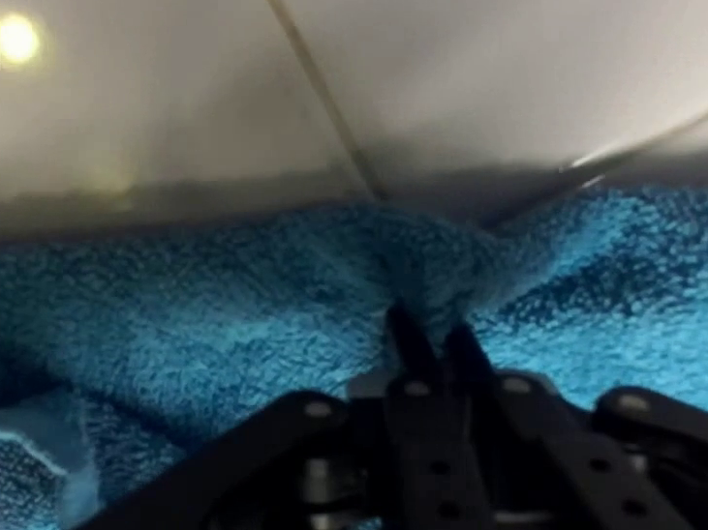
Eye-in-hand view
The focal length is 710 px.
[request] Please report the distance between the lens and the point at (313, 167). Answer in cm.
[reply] Around 15.9 centimetres.
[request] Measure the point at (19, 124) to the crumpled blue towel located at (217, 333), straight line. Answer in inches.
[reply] About 2.4 inches, straight-line.
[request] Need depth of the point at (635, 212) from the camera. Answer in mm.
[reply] Maybe 160 millimetres.
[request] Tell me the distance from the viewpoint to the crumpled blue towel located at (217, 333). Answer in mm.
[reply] Its depth is about 160 millimetres.
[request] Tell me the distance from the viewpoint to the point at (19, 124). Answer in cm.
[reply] Maybe 14.4 centimetres.
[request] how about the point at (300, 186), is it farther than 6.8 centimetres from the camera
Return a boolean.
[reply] true
